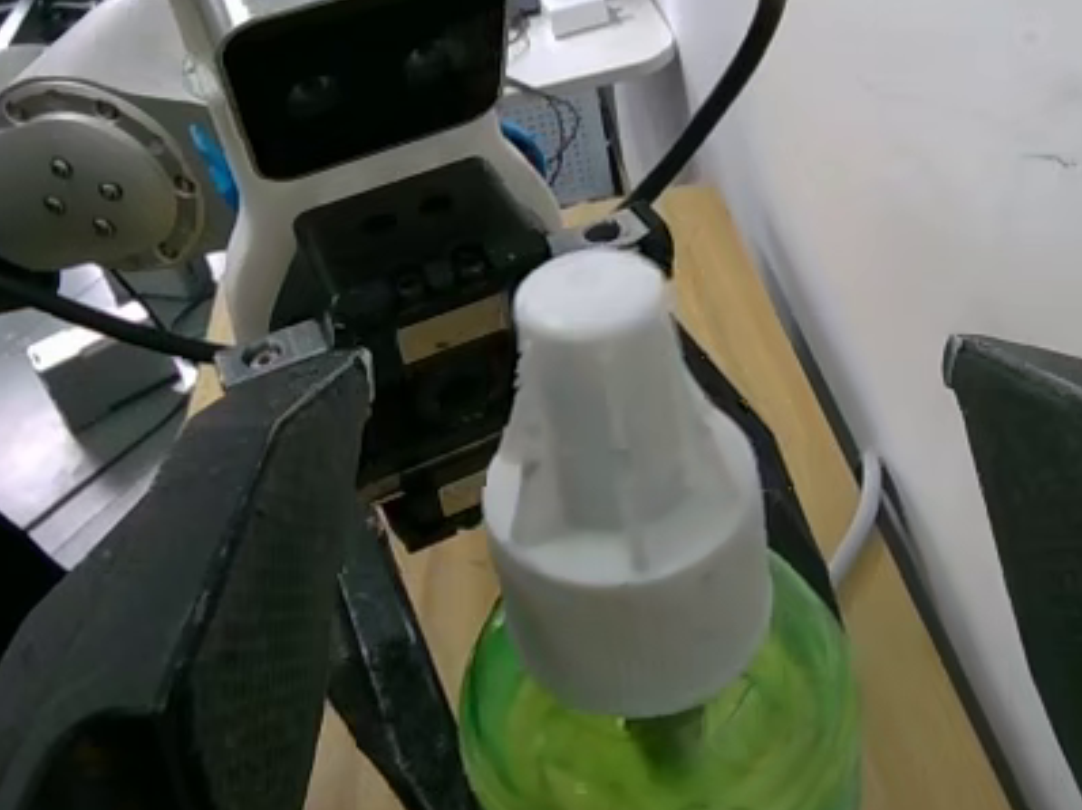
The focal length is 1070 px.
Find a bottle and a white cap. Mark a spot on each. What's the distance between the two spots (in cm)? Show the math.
Bottle: pixel (661, 697), depth ≈ 10.7 cm
White cap: pixel (623, 520), depth ≈ 10.0 cm
Difference in the image plane ≈ 2.0 cm
Depth difference = 10.7 - 10.0 = 0.7 cm
Total distance = √(difference in the image plane² + depth difference²) = √(2.0² + 0.7²) = 2.1 cm
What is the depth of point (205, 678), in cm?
6.1
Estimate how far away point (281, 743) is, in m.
0.075
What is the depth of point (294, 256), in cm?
18.1
